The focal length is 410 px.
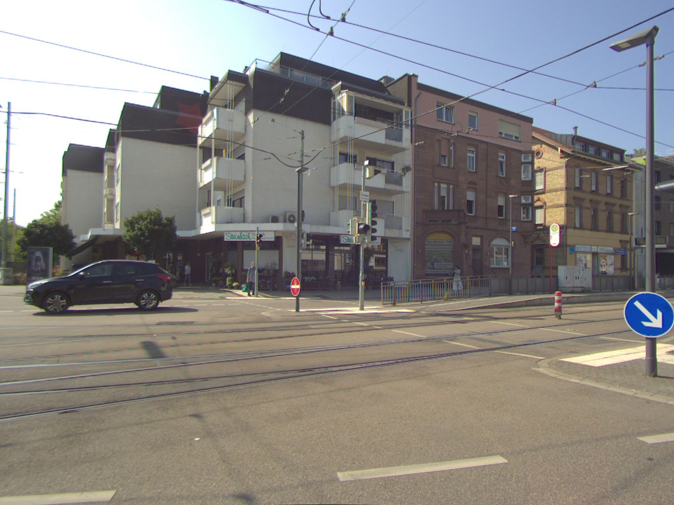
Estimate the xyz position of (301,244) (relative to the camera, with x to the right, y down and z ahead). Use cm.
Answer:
(-186, -42, 2194)

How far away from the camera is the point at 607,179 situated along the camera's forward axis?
150ft

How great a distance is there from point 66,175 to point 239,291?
27605mm

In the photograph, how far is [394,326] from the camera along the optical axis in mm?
10376

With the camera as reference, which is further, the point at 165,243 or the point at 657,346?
the point at 165,243

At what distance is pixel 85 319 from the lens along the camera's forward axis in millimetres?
11216

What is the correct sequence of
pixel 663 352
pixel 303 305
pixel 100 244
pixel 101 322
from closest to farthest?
pixel 663 352
pixel 101 322
pixel 303 305
pixel 100 244

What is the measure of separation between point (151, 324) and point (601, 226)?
47.9 m

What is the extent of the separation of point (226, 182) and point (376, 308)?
13.5 meters

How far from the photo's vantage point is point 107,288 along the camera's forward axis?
1339 cm

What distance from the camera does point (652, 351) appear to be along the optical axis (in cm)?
534

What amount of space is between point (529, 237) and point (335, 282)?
27.2 m

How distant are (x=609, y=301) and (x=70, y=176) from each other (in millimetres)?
44705

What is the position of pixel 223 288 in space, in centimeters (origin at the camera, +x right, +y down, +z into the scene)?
(-653, 198, 2365)

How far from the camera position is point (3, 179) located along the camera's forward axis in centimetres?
2794

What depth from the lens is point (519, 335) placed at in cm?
937

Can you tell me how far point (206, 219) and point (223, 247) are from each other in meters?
3.47

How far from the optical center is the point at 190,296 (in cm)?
1470

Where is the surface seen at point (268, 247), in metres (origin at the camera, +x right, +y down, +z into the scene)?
(-4.14, -0.28, 24.86)

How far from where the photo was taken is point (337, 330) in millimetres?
9630

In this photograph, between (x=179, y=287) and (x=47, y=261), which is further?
(x=47, y=261)

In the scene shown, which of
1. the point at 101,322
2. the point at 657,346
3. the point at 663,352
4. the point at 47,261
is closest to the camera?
the point at 663,352

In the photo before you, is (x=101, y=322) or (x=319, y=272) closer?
(x=101, y=322)
